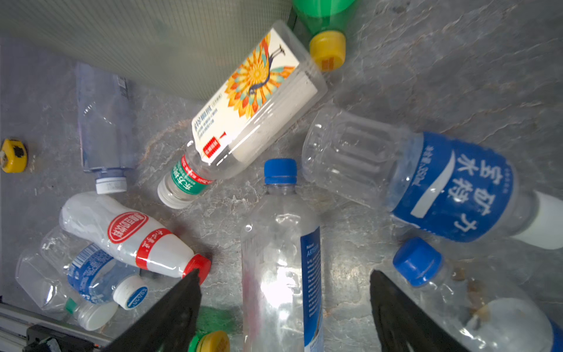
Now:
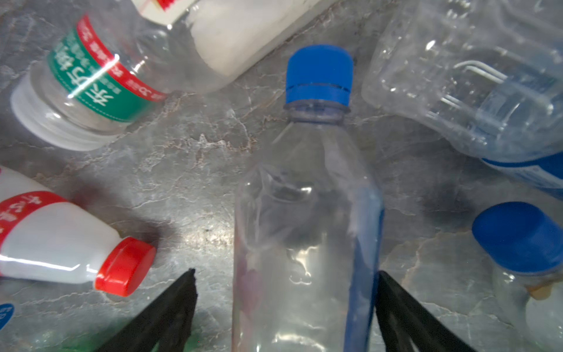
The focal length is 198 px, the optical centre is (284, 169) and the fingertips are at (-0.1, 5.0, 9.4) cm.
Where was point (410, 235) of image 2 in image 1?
[363, 260]
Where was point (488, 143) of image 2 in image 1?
[364, 201]
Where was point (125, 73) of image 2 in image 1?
[196, 176]
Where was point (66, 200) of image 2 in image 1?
[171, 233]
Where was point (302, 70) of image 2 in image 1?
[269, 170]
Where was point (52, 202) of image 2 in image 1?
[166, 233]
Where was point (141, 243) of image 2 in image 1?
[203, 258]
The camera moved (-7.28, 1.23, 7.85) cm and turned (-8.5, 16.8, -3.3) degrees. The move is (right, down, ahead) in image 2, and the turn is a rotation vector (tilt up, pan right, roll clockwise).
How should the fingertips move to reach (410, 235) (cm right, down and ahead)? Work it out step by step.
In image 1: (363, 260)
Lens distortion: small
With the camera's turn undone = (363, 260) rotated by (8.5, -16.8, 3.3) degrees = (295, 224)
Parallax in x = 295 - 410 = -115 px
Pixels from centre = 295 - 284 = 11 px
Depth = (focal length · move right - pixels from centre · move ahead) / parallax = (198 · (-7.28) - 11 · 7.85) / (-115) = (-1441.44 - 86.35) / (-115) = -1527.79 / (-115) = 13.3 cm
Right of the camera ≈ 8.5 cm
Down from the camera ≈ 4.2 cm
Offset = (right, down, depth) - fingertips = (8.5, 4.2, 13.3) - (-0.1, 5.0, 9.4) = (8.6, -0.8, 3.9) cm
Would closing now pinch that exact spot? no
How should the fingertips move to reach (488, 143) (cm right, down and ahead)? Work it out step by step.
In image 1: (364, 201)
Lens distortion: small
With the camera's turn undone = (364, 201) rotated by (8.5, -16.8, 3.3) degrees = (300, 173)
Parallax in x = 300 - 488 = -188 px
Pixels from centre = 300 - 284 = 16 px
Depth = (focal length · move right - pixels from centre · move ahead) / parallax = (198 · (-7.28) - 16 · 7.85) / (-188) = (-1441.44 - 125.6) / (-188) = -1567.04 / (-188) = 8.3 cm
Right of the camera = (x - centre x) · depth / focal length = (488 - 284) · 8.3 / 198 = 8.6 cm
Down from the camera = (y - centre y) · depth / focal length = (143 - 169) · 8.3 / 198 = -1.1 cm
Offset = (right, down, depth) - fingertips = (8.6, -1.1, 8.3) - (-0.1, 5.0, 9.4) = (8.7, -6.1, -1.1) cm
Would closing now pinch that exact spot? no
